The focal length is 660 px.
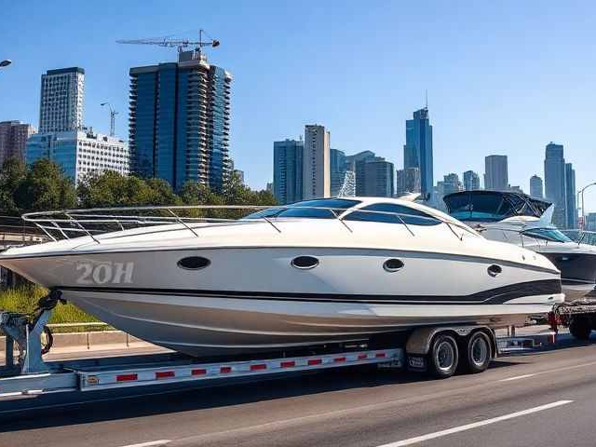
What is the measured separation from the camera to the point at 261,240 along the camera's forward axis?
349 inches

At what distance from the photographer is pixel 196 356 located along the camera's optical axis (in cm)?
944

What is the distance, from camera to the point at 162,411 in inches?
334

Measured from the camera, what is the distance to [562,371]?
1229cm

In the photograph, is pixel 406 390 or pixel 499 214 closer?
pixel 406 390

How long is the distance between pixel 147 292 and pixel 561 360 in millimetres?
9587

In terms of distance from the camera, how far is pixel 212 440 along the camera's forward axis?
686 centimetres

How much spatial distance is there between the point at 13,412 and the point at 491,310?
308 inches

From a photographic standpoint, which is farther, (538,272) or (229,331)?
(538,272)

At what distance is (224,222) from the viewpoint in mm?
9203

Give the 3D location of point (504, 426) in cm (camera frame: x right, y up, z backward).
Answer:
(235, -231, -755)

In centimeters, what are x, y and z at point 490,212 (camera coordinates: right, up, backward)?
(537, 30, -1850)

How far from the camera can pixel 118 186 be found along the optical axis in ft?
196

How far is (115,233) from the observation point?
27.7 ft

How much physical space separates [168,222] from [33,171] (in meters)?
50.1

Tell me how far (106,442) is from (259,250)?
10.3 ft

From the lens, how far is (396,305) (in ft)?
33.4

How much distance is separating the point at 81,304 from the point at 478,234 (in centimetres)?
729

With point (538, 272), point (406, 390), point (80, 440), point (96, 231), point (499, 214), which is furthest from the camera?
point (499, 214)

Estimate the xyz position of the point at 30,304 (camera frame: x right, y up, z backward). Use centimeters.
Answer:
(-740, -225, -1808)

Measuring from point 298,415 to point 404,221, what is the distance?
404cm

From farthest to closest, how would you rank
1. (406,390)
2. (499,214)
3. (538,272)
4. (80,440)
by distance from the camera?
1. (499,214)
2. (538,272)
3. (406,390)
4. (80,440)
